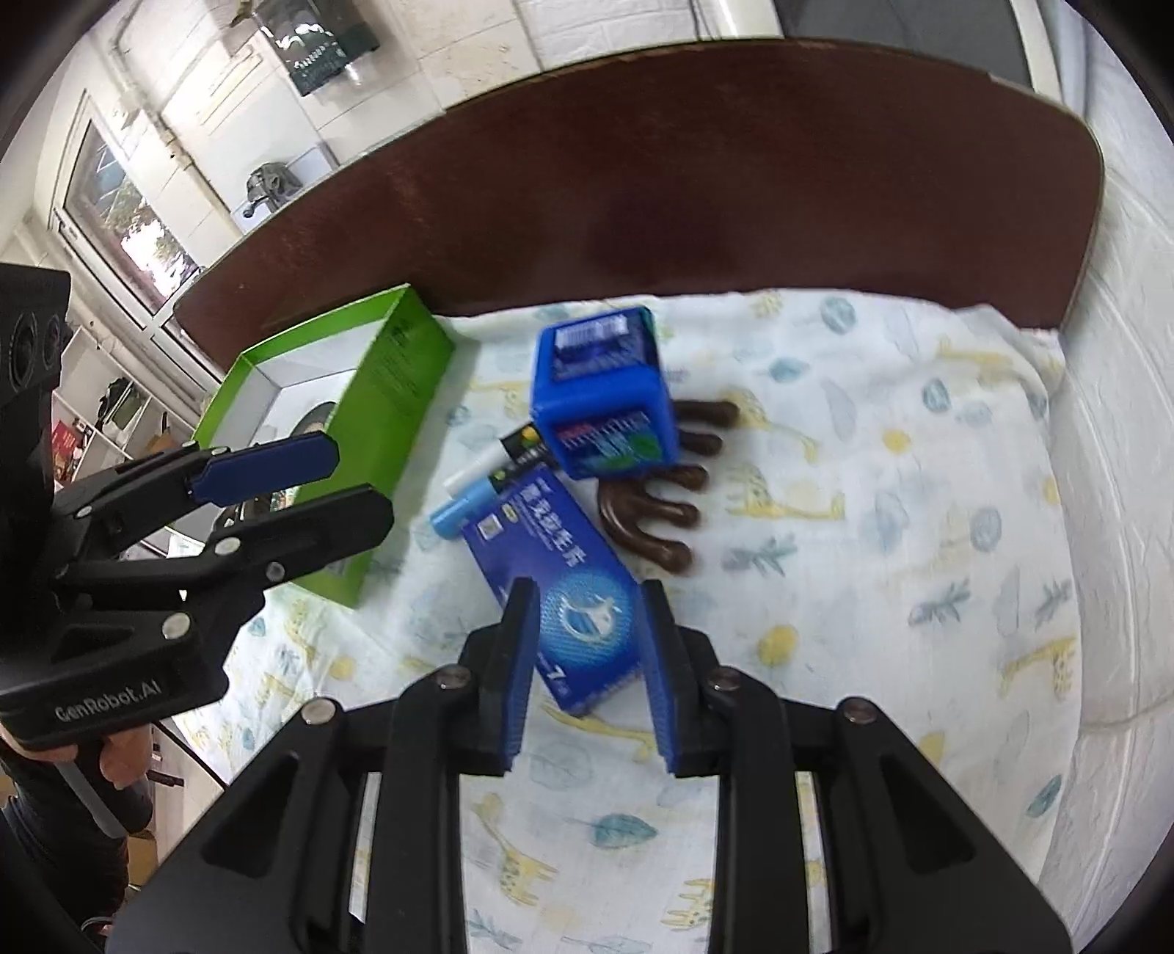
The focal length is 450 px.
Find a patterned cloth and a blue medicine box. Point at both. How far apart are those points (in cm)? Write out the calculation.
Patterned cloth: at (878, 544), depth: about 16.8 cm
Blue medicine box: at (601, 405), depth: about 16.7 cm
Offset across the image: about 13.5 cm
Depth offset = 16.8 - 16.7 = 0.1 cm
Distance = sqrt(offset across the image^2 + depth offset^2) = sqrt(13.5^2 + 0.1^2) = 13.5 cm
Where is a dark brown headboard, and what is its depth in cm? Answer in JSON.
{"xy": [760, 164], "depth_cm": 16.3}
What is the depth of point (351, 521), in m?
0.109
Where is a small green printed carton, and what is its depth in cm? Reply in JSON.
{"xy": [356, 372], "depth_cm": 23.5}
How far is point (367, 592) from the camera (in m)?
0.238
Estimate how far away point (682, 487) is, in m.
0.212
